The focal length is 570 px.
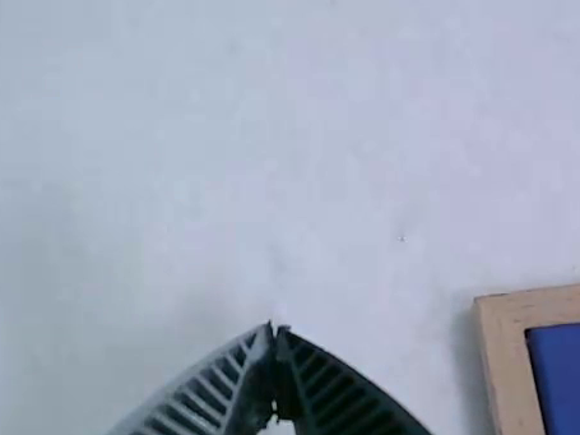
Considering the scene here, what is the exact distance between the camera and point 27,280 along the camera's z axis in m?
0.184

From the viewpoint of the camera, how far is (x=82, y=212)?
0.188 metres

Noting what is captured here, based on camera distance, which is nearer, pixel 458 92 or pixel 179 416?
pixel 179 416

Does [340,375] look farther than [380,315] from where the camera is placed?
No

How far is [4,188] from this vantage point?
0.199m

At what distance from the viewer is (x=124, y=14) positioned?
0.700 feet

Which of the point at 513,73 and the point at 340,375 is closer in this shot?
the point at 340,375

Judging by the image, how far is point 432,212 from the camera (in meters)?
0.161

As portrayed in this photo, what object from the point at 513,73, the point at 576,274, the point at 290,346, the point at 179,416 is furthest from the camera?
the point at 513,73

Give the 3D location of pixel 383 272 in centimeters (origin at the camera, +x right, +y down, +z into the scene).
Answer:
(2.6, 1.5, 15.9)

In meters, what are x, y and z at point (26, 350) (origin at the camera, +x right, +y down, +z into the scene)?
(-0.080, 0.040, 0.176)

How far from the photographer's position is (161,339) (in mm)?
167

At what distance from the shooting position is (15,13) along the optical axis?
0.742 feet

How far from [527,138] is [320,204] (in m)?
0.061

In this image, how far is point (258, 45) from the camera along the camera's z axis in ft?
0.640

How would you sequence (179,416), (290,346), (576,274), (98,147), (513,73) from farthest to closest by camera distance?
(98,147) → (513,73) → (576,274) → (290,346) → (179,416)

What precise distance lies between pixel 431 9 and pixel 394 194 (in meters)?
0.063

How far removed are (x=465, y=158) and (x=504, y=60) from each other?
3.4cm

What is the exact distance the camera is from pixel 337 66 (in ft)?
0.607

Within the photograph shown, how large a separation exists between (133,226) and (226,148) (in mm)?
38

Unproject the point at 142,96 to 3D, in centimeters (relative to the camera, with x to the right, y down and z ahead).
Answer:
(-5.0, -4.1, 19.9)

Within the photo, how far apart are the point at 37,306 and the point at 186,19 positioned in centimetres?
10.8

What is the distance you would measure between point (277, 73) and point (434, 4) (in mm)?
54
